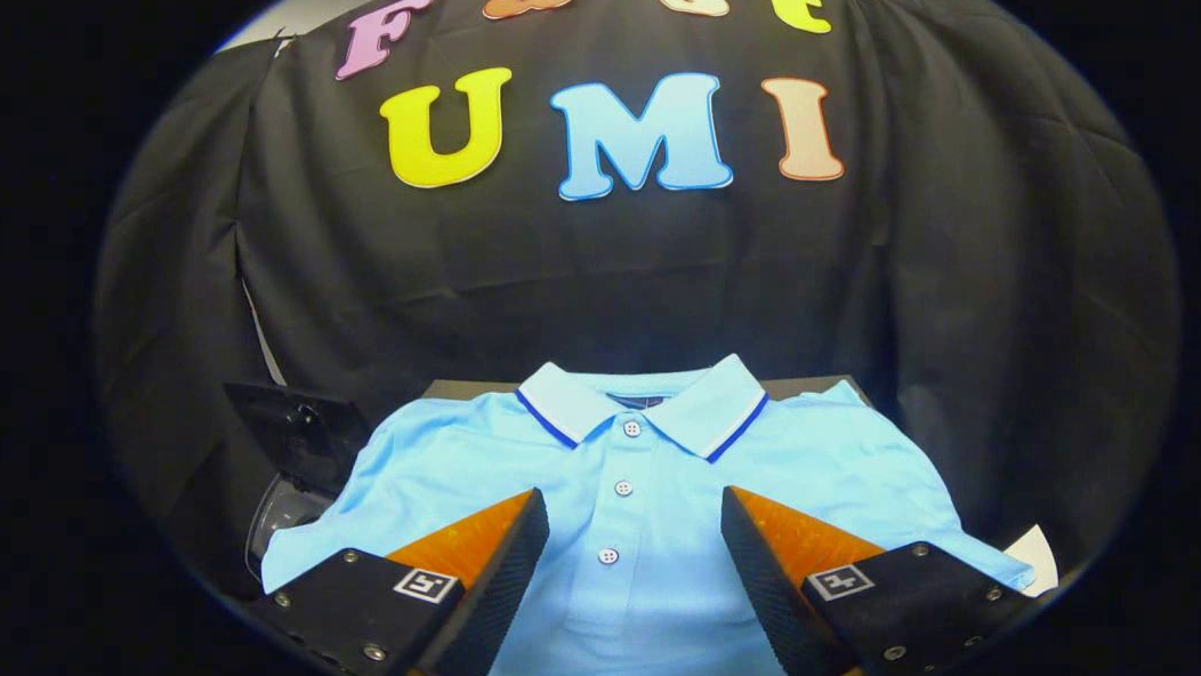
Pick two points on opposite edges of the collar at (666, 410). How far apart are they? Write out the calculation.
True size: about 15.2 cm
Opposite edges: (533, 415), (762, 407)
Size in pixels = sqrt((762 - 533)^2 + (415 - 407)^2) = 229 px
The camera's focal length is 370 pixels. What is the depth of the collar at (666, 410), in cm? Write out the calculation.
Depth = focal length * true size / size in pixels = 370 * 15.2 / 229 = 24.6 cm
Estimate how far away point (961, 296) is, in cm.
55.2
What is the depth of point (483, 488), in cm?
18.8
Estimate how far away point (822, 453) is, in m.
0.193
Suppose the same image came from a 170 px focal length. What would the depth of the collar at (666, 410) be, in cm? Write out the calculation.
Depth = focal length * true size / size in pixels = 170 * 15.2 / 229 = 11.3 cm
